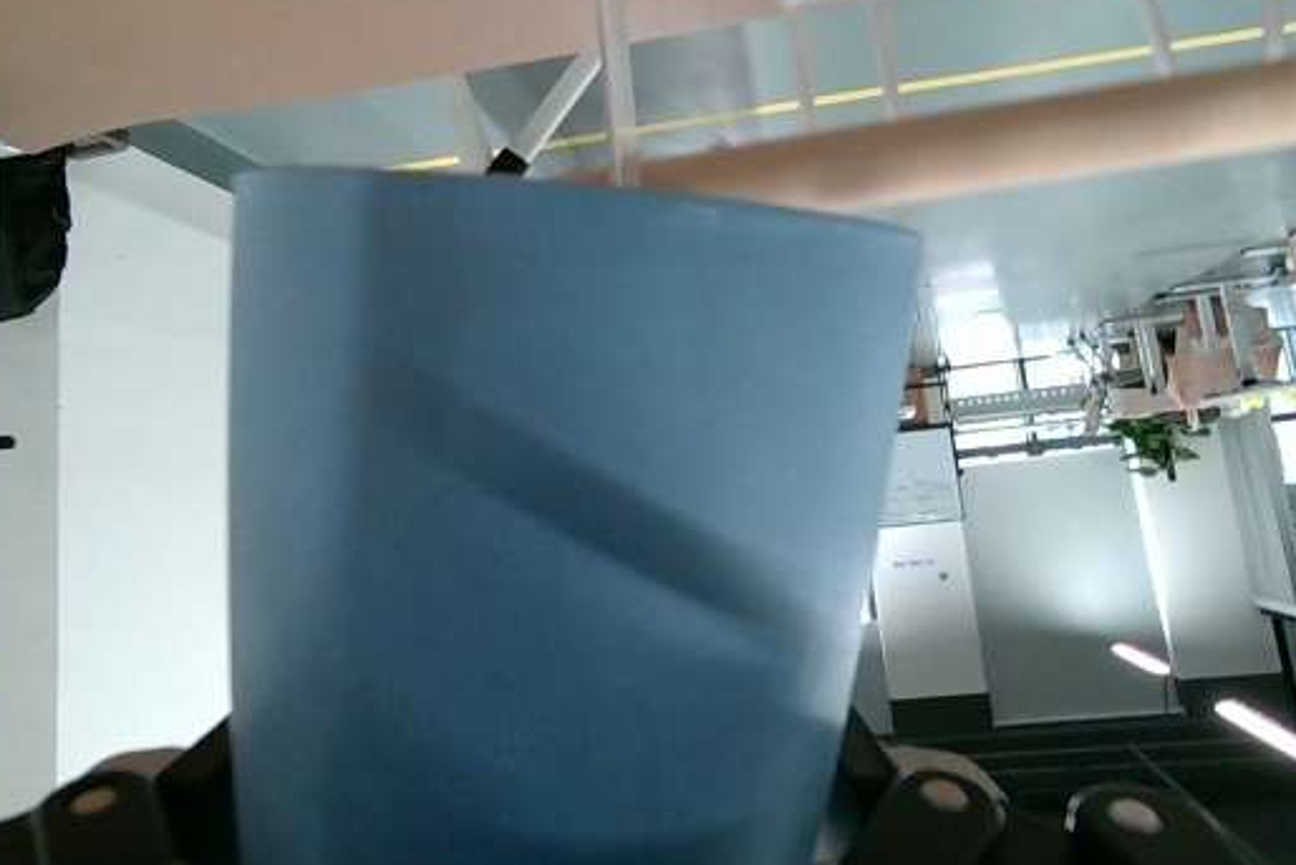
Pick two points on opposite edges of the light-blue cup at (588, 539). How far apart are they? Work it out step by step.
Actual span ≈ 6.3 cm
Edge pixels: (231, 528), (874, 548)
Apparent span = √((874 - 231)² + (548 - 528)²) = 643 px
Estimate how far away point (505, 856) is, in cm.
8.5
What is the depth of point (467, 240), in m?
0.08
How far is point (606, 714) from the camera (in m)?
0.08
